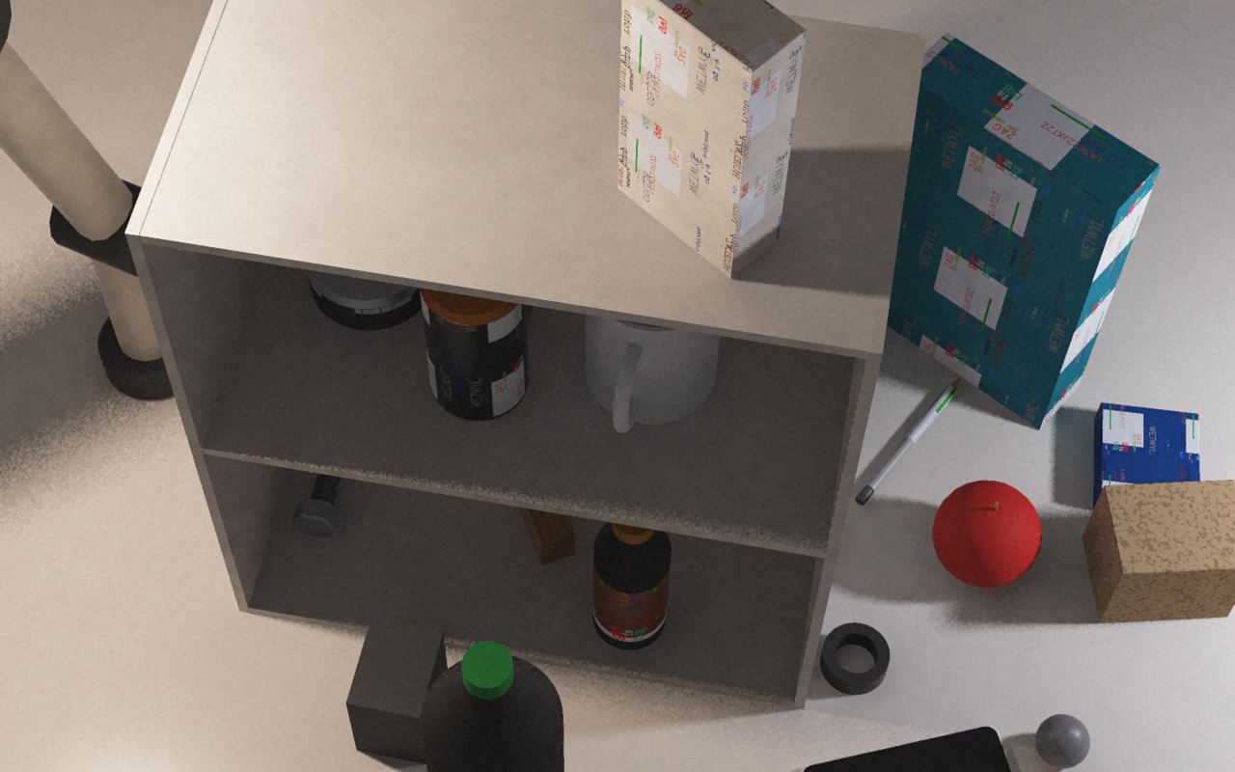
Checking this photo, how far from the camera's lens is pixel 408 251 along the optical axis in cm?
119.1

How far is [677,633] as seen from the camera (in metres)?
1.58

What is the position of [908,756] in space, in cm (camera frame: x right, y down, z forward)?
(21.0, 26.7, 153.5)

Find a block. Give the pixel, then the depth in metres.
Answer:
(394, 688), 1.475 metres

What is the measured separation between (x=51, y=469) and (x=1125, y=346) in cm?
86.7

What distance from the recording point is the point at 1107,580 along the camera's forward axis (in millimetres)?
1576

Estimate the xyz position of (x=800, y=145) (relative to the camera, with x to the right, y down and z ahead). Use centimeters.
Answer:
(10.6, -14.0, 123.6)

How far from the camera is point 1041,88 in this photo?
74.15 inches

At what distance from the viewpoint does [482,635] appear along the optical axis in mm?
1581

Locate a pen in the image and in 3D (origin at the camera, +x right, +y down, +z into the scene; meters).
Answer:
[907,443], at (0.229, 0.045, 1.675)

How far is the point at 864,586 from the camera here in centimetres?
161.7

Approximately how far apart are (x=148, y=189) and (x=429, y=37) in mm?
194

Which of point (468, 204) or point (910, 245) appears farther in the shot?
point (910, 245)

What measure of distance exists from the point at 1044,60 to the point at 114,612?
94.0 cm

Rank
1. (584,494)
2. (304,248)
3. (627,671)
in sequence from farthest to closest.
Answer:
1. (627,671)
2. (584,494)
3. (304,248)

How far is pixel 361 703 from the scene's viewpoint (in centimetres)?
146.9

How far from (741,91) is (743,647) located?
627mm

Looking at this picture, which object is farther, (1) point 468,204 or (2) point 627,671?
(2) point 627,671

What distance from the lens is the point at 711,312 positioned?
46.14 inches
